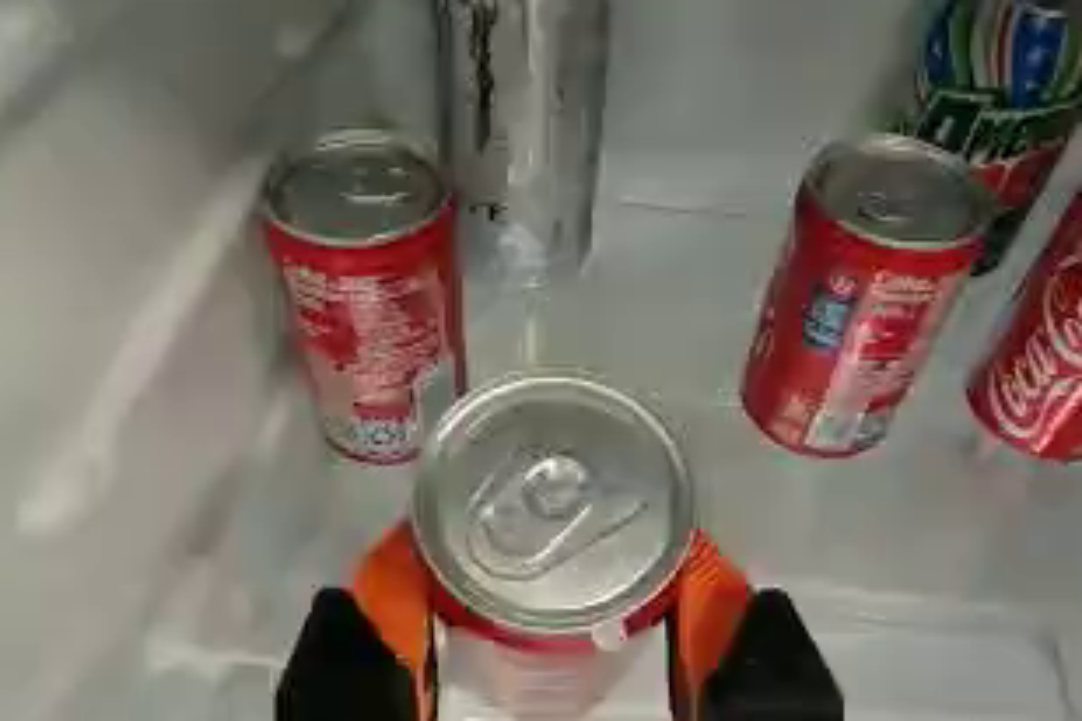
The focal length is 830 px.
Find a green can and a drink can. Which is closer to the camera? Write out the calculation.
Green can: at (1024, 54), depth: about 29.6 cm
Drink can: at (551, 505), depth: about 14.5 cm
Depths: 14.5 < 29.6
Answer: drink can
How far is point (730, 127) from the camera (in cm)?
40.1
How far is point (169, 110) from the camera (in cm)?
22.9
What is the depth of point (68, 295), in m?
0.197
